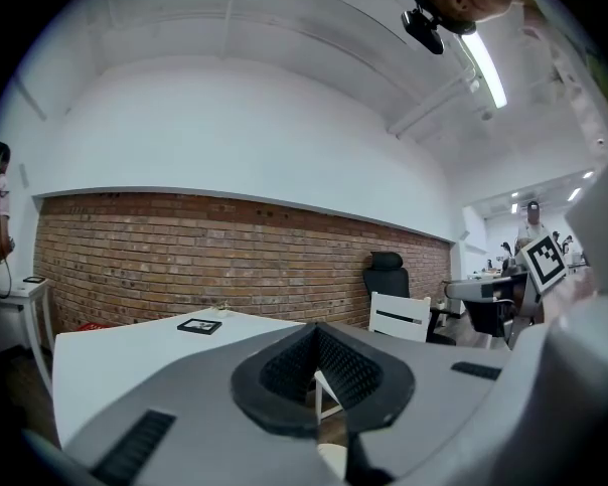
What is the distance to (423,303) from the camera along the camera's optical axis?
578mm

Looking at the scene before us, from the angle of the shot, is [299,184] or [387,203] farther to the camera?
[387,203]

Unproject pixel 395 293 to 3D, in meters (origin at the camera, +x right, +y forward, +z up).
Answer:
(0.747, 1.092, -0.418)

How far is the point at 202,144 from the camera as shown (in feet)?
2.563

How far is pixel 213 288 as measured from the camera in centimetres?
83.5

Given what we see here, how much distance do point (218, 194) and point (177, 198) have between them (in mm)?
306

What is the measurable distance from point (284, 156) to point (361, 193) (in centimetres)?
69.6

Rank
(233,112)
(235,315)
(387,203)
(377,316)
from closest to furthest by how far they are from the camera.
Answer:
1. (235,315)
2. (377,316)
3. (233,112)
4. (387,203)

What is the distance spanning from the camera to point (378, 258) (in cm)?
117.8

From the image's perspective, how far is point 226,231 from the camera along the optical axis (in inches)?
35.89

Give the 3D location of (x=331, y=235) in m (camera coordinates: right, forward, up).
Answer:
(0.219, 1.186, 0.056)

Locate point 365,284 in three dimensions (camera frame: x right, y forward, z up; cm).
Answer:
(47.6, 109.3, -32.1)

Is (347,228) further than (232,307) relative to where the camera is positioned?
Yes

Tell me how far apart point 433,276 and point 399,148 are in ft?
6.138

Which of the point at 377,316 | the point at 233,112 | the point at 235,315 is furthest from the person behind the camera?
the point at 233,112

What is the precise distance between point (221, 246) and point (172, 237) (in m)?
0.323

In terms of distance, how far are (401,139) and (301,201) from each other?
2.008m

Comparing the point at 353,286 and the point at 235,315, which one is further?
the point at 353,286

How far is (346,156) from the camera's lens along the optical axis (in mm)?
1204

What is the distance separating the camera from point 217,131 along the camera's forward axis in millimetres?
824

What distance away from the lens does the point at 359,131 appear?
134.5cm

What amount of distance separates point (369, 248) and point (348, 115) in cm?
146.2

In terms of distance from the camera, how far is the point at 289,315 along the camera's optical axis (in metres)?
0.975
